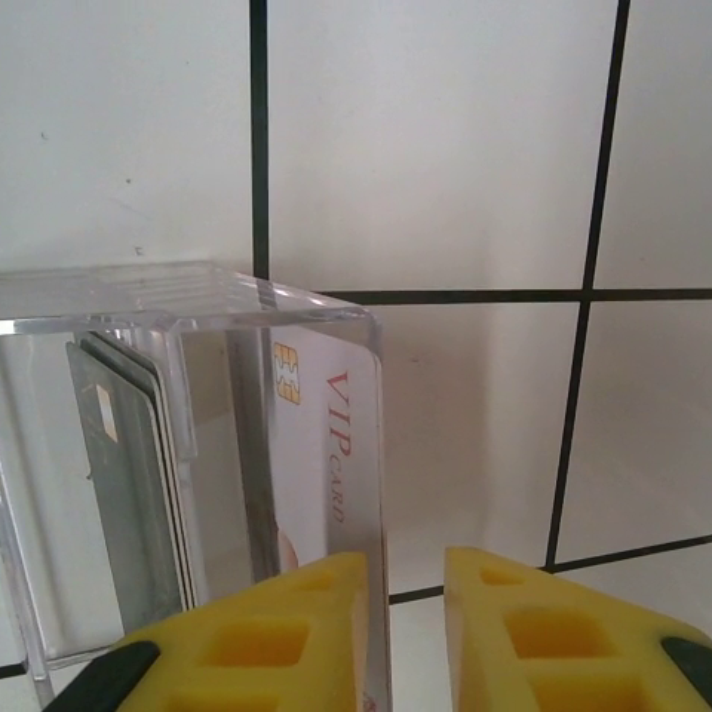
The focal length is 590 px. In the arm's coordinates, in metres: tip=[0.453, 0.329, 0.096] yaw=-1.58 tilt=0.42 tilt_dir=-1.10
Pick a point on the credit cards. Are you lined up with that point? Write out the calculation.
Credit cards: pixel (312, 447)
Spot straight below the gripper: (376, 534)
Offset right in the picture ≈ -0.007 m
Offset up in the picture ≈ 0.013 m
Picture right, in the arm's axes = (cos(yaw), sin(yaw)) = (cos(-1.58), sin(-1.58)) = (-0.009, -1.000)
Picture up, in the arm's axes = (-sin(yaw), cos(yaw)) = (1.000, -0.009)
Move = offset right × picture right + offset up × picture up = -0.007 × (-0.009, -1.000) + 0.013 × (1.000, -0.009) = (0.013, 0.007) m
Target = tip + move = (0.453, 0.329) + (0.013, 0.007) = (0.466, 0.336) m
Length of the move = √(0.013² + 0.007²) = 0.015 m
Lined up (within 0.02 m)? 0.015 < 0.02, so yes
